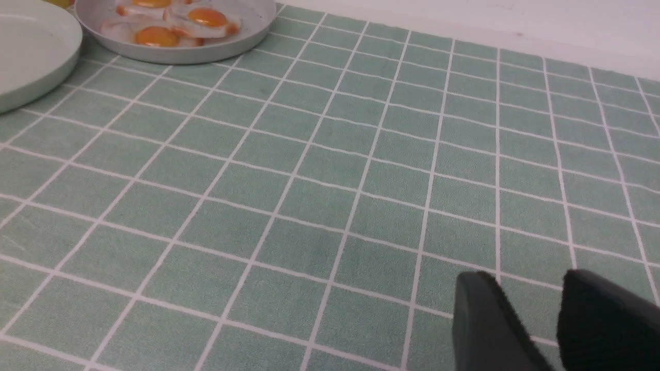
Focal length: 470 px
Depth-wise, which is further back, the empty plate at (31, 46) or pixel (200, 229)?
The empty plate at (31, 46), it's more distant.
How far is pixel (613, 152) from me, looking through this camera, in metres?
It's roughly 0.392 metres from the lens.
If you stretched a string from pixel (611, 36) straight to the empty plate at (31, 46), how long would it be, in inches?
It's about 23.0 inches.
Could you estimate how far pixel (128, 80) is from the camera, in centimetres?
Looks like 39.4 centimetres.
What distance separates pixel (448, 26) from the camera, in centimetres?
Around 53.8 centimetres.
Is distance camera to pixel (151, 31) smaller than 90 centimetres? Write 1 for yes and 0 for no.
1
